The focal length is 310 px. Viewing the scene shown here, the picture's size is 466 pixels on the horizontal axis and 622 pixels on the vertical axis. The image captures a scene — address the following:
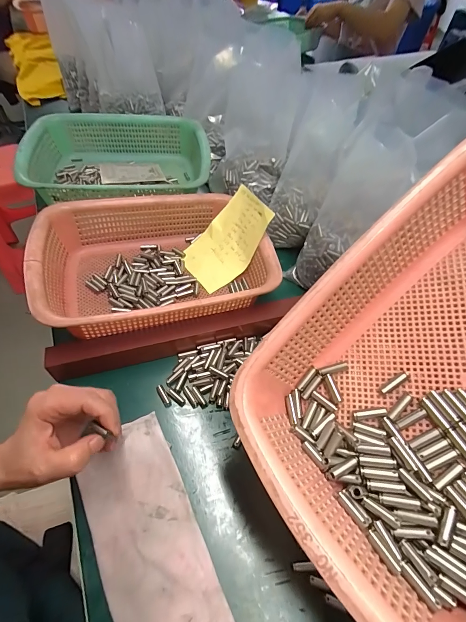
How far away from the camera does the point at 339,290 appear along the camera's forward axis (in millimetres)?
240

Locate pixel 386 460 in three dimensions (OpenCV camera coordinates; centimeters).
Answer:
(11.3, 11.0, 22.8)

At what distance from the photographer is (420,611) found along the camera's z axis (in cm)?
17.5

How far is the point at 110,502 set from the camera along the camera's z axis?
285 millimetres

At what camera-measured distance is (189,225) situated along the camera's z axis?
510 millimetres

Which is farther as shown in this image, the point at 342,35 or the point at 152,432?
the point at 342,35

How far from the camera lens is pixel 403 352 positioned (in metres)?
0.259

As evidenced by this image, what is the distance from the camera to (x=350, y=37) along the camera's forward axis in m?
1.172

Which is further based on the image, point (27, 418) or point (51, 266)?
point (51, 266)

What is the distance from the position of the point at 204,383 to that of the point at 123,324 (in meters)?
0.116

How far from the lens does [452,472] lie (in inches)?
8.46

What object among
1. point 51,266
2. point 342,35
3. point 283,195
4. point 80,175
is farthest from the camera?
point 342,35

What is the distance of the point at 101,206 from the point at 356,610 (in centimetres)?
48.1

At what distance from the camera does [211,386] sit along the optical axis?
0.363 m

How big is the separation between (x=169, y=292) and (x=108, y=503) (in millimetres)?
260

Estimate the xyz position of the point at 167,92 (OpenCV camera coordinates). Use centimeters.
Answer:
(-15.1, -50.7, 71.8)

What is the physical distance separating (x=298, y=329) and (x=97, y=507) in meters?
0.242

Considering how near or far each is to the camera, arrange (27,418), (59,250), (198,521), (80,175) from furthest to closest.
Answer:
(80,175) → (59,250) → (198,521) → (27,418)

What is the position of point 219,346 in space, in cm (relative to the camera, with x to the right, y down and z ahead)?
(-1.6, 4.4, 38.5)

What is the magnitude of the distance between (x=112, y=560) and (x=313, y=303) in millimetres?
271

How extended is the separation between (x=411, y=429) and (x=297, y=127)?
45.1cm

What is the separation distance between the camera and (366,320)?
0.896 feet

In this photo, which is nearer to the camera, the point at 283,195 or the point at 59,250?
the point at 59,250
